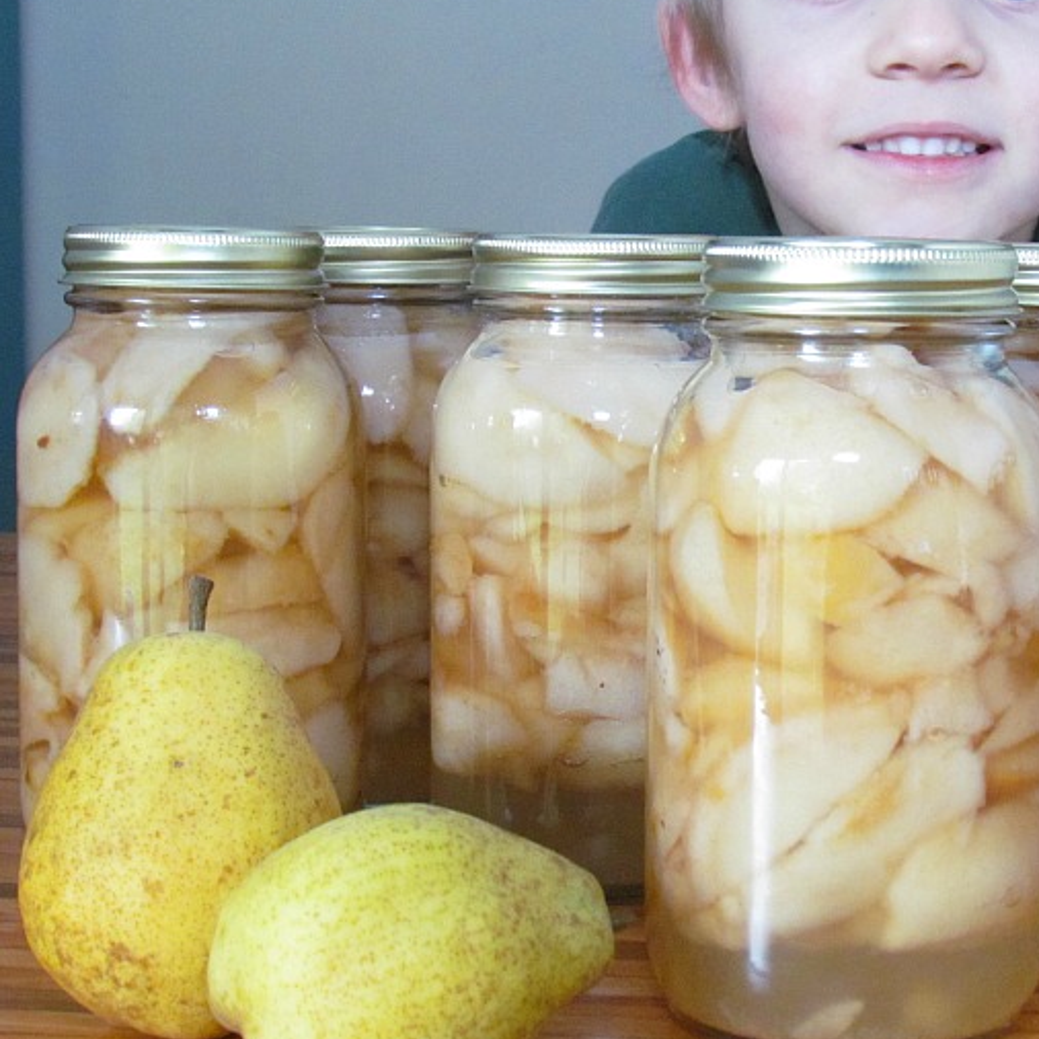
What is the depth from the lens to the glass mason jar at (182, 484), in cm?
71.9
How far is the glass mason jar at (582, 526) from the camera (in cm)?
72.2
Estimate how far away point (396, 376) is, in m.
0.80
